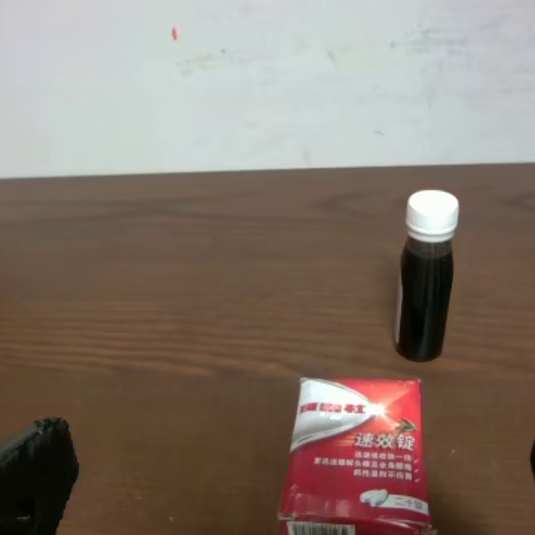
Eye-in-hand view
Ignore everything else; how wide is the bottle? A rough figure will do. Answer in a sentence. The bottle is approximately 3 cm in width.
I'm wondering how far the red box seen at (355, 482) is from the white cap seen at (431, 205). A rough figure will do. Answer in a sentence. The real-world distance between the white cap seen at (431, 205) and the red box seen at (355, 482) is approximately 15 cm.
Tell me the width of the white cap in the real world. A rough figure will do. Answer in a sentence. The white cap is roughly 3 cm across.
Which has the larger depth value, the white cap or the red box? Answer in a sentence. Out of the white cap and the red box, the one further from the camera is the white cap.
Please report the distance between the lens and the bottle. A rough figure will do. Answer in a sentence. The distance from the camera to the bottle is 30 cm.
